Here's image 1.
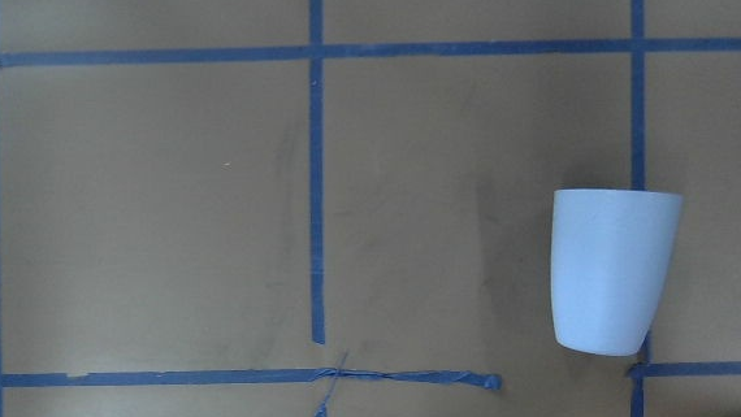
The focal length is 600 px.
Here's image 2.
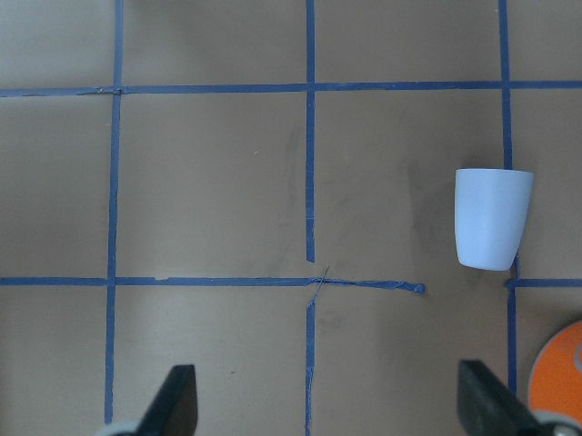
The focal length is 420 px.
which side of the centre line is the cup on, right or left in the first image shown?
right
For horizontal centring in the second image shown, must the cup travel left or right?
left
